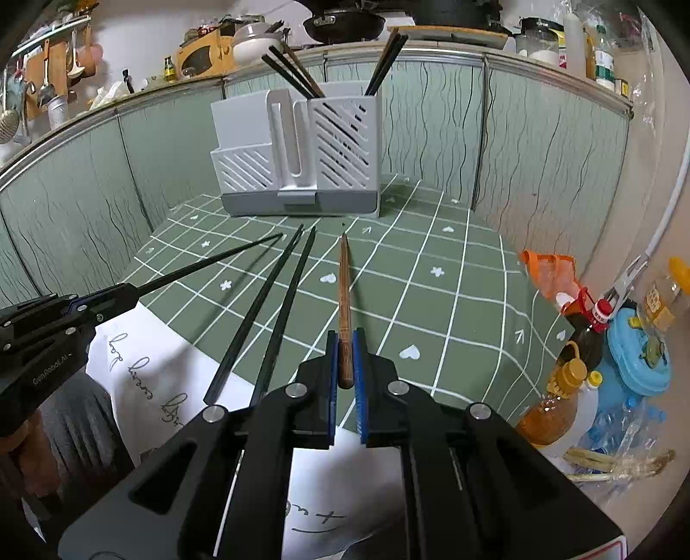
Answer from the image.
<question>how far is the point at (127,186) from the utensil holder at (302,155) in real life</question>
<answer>0.676m</answer>
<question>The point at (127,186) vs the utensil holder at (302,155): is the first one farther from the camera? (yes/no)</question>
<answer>Yes</answer>
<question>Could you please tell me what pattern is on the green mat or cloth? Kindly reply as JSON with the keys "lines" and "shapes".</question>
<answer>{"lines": "white grid", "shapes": ["hearts", "flowers", "arrows"]}</answer>
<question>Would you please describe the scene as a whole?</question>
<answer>A gripper reaches over a work surface in what looks like a kitchen, where several sticks like chopsticks lie in front of a plastic holder with more sticks standing in it. Pots and other kitchen items sit on a ledge behind, and bottles and plastic bags are gathered on the right. A second black gripper tool comes in from the left, with part of a person's hand beside it.</answer>
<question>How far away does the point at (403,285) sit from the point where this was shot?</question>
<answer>0.248m</answer>
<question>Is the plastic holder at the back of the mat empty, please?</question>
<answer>No, it has sticks in it.</answer>
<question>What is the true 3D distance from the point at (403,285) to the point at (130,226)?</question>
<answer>0.840m</answer>
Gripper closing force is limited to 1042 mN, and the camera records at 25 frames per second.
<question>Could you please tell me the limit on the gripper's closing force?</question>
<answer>1042 mN</answer>
